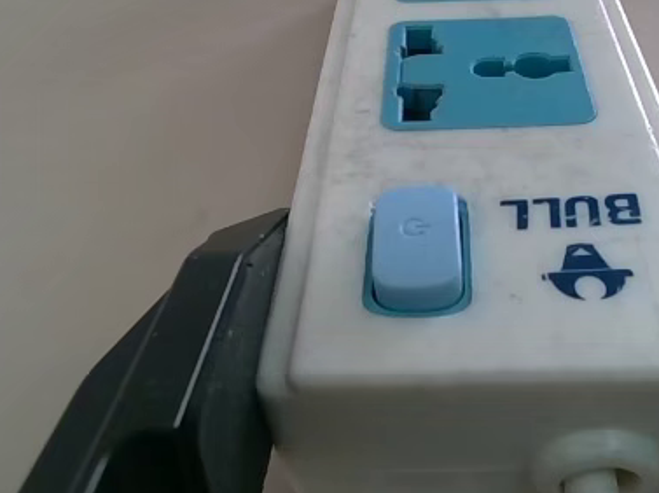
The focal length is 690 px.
- To pick up the pale blue rocker switch seen at (416,247), how wide is it across?
- Close to 0.012 m.
- The pale blue rocker switch seen at (416,247) — depth?
- It's about 0.083 m away.
